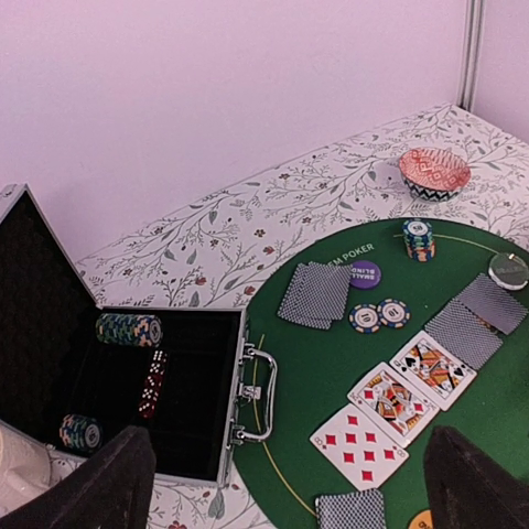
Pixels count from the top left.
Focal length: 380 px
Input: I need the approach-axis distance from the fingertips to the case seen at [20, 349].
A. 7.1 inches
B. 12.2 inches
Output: A.
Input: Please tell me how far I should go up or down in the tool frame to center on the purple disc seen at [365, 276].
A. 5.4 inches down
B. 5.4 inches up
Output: A.
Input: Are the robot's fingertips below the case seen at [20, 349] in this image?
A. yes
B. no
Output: A.
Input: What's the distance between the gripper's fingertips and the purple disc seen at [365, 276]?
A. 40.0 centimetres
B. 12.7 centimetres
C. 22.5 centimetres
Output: A.
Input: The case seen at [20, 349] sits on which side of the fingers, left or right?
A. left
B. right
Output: A.
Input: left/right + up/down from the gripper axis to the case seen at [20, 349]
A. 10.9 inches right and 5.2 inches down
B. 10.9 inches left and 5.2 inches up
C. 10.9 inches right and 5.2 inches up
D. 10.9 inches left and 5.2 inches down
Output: D.
